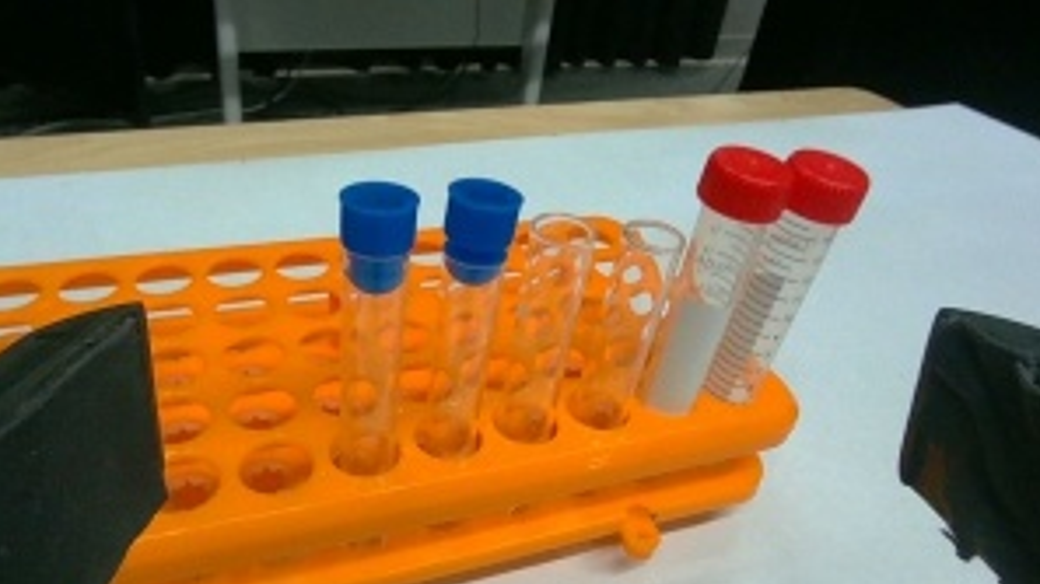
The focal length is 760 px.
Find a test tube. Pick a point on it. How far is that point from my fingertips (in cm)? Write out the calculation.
Where the fingertips would meet: at (523, 355), depth ~ 11.4 cm
Test tube: at (831, 183), depth ~ 18.6 cm
Ahead = object depth - fingertip depth = 18.6 - 11.4 = 7.2 cm
Right of the fingertips ~ 8.2 cm
Down from the fingertips ~ -3.7 cm
Total distance = sqrt(ahead**2 + right**2 + down**2) = sqrt(7.2**2 + 8.2**2 + (-3.7)**2) = 11.5 cm
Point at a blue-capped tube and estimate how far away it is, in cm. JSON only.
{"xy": [379, 204], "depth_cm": 15.5}
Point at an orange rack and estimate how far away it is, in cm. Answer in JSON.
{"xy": [281, 540], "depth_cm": 18.2}
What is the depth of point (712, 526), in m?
0.248
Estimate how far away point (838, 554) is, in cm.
24.4
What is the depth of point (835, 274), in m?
0.391
